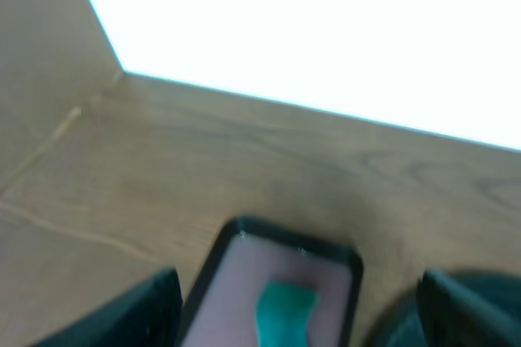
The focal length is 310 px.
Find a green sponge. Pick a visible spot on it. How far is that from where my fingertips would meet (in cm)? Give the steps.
Where the fingertips would meet: pixel (296, 284), depth ≈ 9.5 cm
Green sponge: pixel (287, 300), depth ≈ 35.8 cm
Forward = object depth − fingertip depth = 35.8 − 9.5 = 26.3 cm
Right of the fingertips ≈ -1.2 cm
Down from the fingertips ≈ 11.1 cm
Straight-line distance = √(forward² + right² + down²) = √(26.3² + (-1.2)² + 11.1²) = 28.6 cm
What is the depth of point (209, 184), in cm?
48.7
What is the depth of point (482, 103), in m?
0.49
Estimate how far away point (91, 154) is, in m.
0.52
